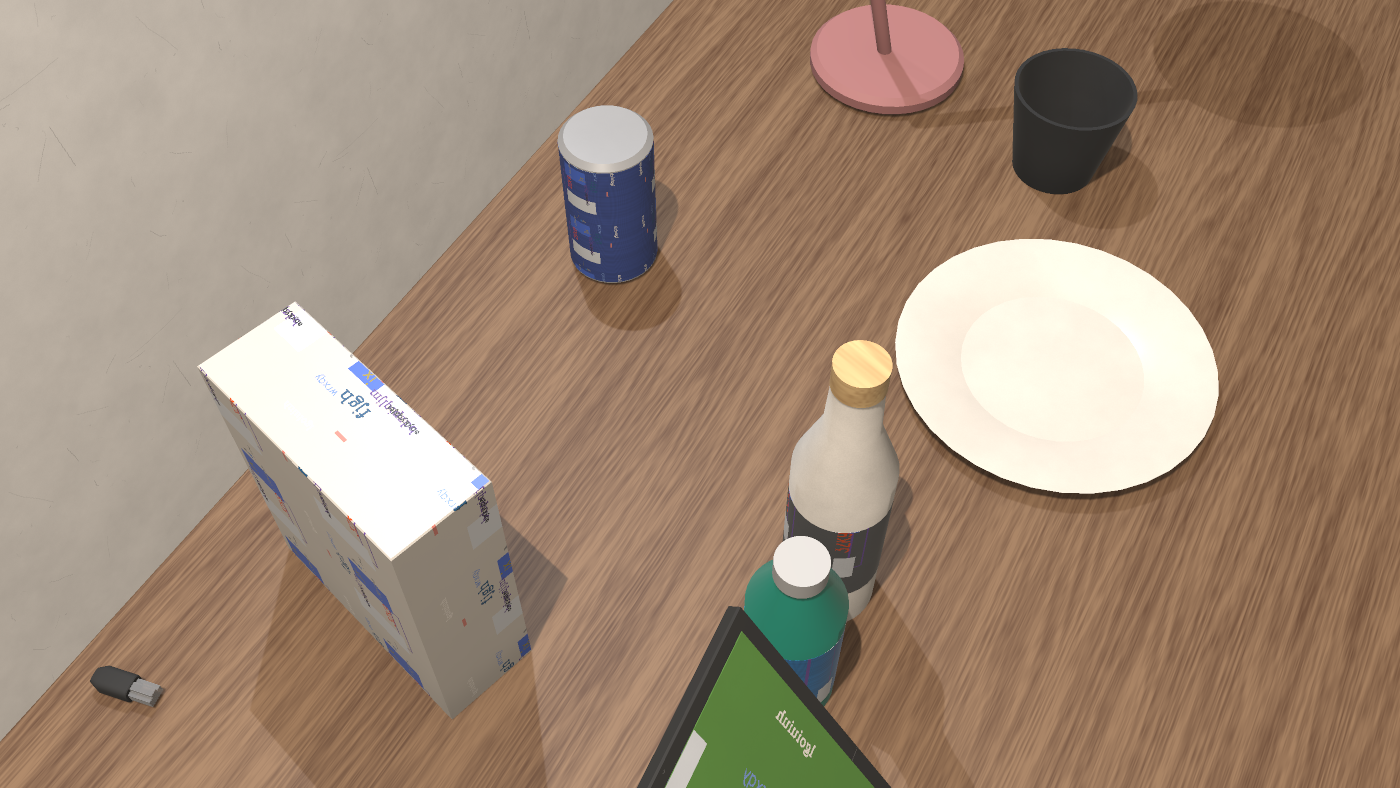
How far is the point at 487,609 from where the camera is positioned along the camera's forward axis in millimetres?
742

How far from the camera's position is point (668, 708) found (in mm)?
799

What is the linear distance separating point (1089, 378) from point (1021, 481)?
4.42 inches

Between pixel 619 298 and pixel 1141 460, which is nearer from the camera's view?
pixel 1141 460

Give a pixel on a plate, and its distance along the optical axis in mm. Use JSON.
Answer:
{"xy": [1057, 366], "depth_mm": 945}

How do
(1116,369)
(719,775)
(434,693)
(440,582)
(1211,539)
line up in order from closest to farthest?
(719,775) → (440,582) → (434,693) → (1211,539) → (1116,369)

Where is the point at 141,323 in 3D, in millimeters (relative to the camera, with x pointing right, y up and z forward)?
(-530, 67, 1262)

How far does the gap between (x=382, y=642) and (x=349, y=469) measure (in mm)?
187

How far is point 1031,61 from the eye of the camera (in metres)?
1.02

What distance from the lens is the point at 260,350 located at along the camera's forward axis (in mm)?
708

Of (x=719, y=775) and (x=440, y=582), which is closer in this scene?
(x=719, y=775)

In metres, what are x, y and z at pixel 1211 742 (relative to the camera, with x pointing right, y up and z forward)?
(0.303, -0.206, 0.787)

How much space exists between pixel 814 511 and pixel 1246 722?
0.989 ft

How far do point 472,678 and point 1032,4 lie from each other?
78.3cm

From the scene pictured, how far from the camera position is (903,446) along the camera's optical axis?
0.91 meters

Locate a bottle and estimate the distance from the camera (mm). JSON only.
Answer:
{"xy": [801, 610], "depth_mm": 699}

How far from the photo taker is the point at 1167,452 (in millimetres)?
891

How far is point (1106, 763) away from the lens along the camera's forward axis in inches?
30.70

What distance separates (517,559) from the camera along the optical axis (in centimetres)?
85.8
